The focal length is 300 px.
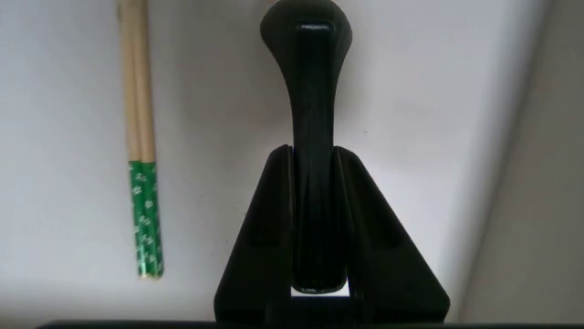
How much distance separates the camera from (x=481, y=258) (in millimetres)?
214

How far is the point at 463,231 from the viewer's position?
220mm

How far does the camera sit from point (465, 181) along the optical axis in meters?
0.21

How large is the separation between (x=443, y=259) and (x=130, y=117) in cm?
24.2

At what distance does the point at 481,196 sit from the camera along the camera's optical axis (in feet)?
0.69

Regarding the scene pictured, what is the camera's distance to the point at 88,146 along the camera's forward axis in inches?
7.38

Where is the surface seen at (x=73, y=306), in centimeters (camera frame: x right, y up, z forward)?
(-15.7, -10.1, 21.2)

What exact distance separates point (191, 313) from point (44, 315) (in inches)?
4.01

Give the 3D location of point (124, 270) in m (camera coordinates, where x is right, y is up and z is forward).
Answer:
(-0.119, -0.074, 0.210)

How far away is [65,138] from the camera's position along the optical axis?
18.3 centimetres

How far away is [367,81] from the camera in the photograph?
7.22 inches

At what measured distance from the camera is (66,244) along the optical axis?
0.20 m

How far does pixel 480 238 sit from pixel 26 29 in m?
0.32

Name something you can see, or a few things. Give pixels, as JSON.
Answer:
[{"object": "glossy black utensil", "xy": [310, 109]}]

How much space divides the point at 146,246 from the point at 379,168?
16.8cm
